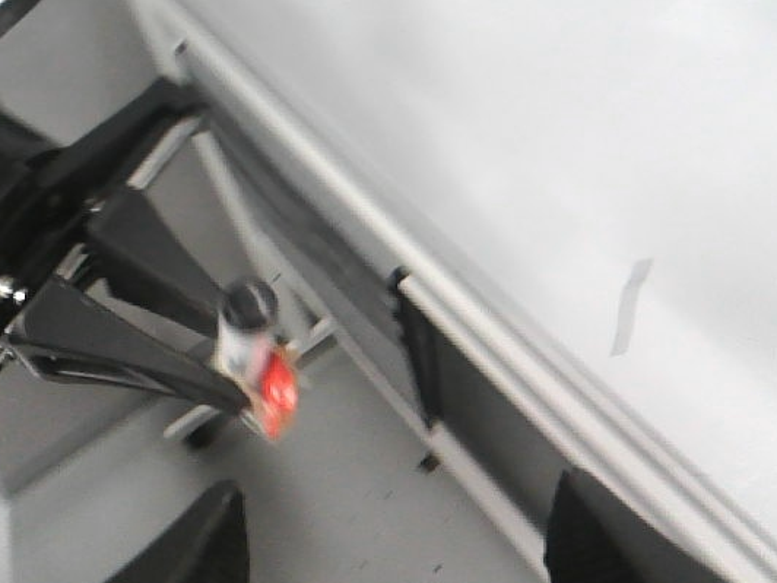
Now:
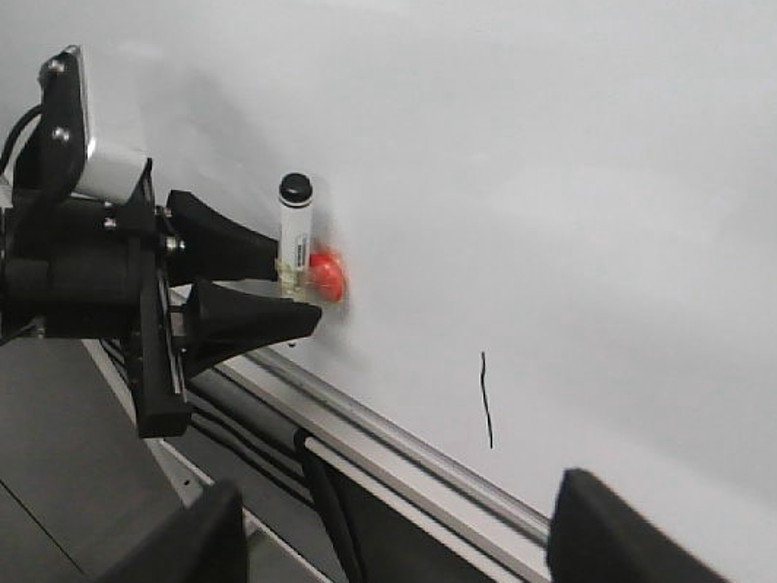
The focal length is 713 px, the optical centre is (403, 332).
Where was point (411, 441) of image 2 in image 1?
[523, 319]
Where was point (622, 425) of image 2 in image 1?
out of view
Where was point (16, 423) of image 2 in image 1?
hidden
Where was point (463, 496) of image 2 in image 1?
[567, 382]
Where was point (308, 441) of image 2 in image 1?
[407, 281]
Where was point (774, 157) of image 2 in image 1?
out of view
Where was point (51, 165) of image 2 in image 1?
moved
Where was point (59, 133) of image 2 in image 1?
out of view
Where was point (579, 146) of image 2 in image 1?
out of view
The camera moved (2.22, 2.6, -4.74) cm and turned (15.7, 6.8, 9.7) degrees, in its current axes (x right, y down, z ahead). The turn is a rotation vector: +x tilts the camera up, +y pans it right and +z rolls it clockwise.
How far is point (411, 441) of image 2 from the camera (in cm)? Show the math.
Match in image 1: (523, 319)
Lens distortion: small
With the camera's turn undone = (523, 319) rotated by (-15.7, -6.8, -9.7) degrees = (452, 503)
Shift in y = 503 − 441 = 62 px
Pixels from centre = 503 − 332 = 171 px
Depth = (focal length × move down − pixels from centre × move ahead) / shift = (713 × 2.6 − 171 × (-4.74)) / 62 = (1853.8 − (-810.54)) / 62 = 2664.34 / 62 = 43.0 cm
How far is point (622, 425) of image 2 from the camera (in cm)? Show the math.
Match in image 1: out of view, so can't triangulate
Estimated depth ≈ 29.1 cm
